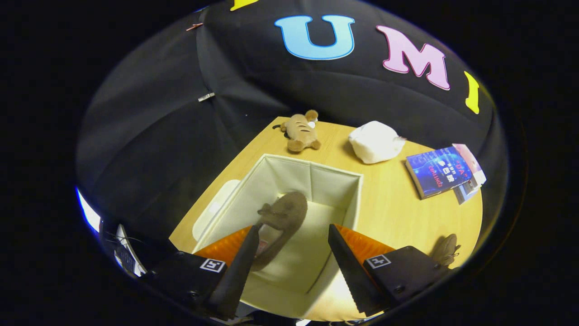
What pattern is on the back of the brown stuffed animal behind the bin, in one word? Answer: Stripes
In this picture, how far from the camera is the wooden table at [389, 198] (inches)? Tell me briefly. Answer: Somewhere near 13.4 in.
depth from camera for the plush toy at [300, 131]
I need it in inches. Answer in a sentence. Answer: The depth is 19.4 in.
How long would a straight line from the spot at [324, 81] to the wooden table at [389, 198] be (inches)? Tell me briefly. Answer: About 22.5 in apart.
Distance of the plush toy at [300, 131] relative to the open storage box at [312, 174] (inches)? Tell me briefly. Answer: Estimated: 11.0 in.
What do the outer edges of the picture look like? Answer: Black, with a rounded fisheye border
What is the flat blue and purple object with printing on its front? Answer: A book
